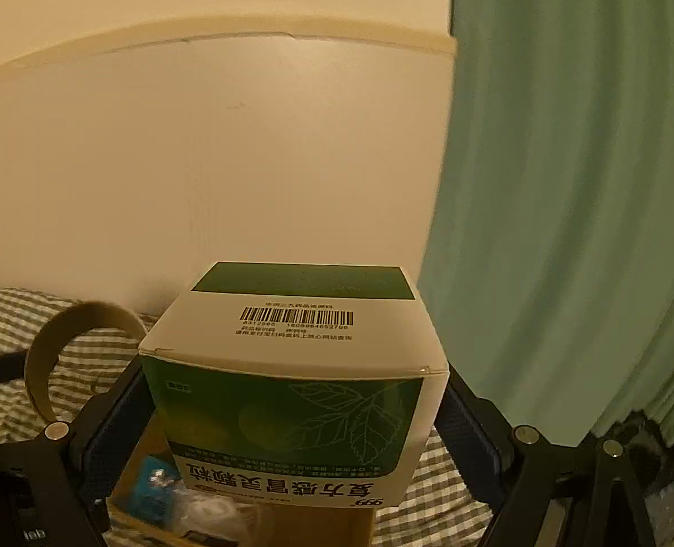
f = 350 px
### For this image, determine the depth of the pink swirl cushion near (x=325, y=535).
Pink swirl cushion not visible.

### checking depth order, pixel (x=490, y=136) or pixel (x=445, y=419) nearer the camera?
Pixel (x=445, y=419).

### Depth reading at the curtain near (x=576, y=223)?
48.1 cm.

